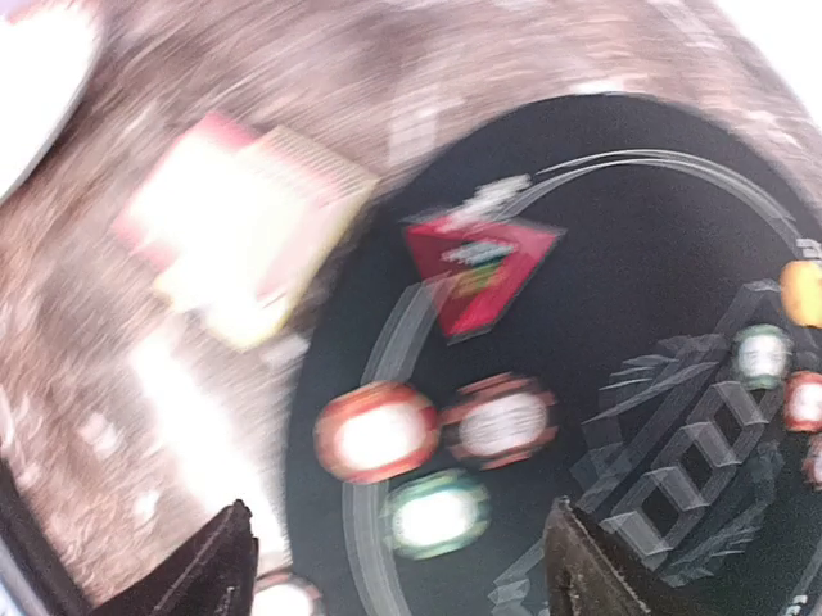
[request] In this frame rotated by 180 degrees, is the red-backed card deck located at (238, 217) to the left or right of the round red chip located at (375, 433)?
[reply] right
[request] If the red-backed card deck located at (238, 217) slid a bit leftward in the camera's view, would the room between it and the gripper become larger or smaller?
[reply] larger
